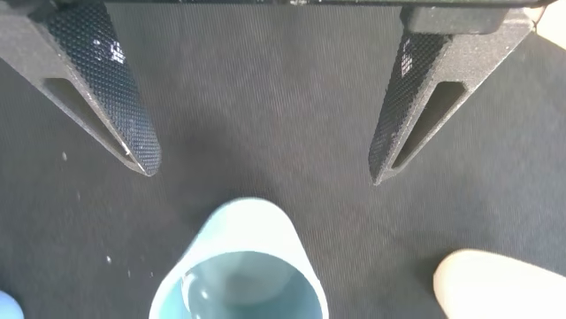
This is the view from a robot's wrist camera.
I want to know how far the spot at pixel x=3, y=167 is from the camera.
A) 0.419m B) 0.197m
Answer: B) 0.197m
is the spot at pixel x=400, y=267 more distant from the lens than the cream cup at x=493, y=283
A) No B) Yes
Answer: B) Yes
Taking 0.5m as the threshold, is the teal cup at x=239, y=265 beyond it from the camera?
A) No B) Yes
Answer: A) No
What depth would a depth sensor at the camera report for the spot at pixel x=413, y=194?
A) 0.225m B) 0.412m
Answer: A) 0.225m
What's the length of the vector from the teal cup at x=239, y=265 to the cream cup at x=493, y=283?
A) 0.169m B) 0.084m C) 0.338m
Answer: A) 0.169m
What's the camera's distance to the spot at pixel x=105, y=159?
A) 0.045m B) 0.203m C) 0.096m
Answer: B) 0.203m
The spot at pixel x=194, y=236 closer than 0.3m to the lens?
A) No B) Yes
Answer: B) Yes
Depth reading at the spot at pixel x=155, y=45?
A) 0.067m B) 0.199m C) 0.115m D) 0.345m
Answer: B) 0.199m
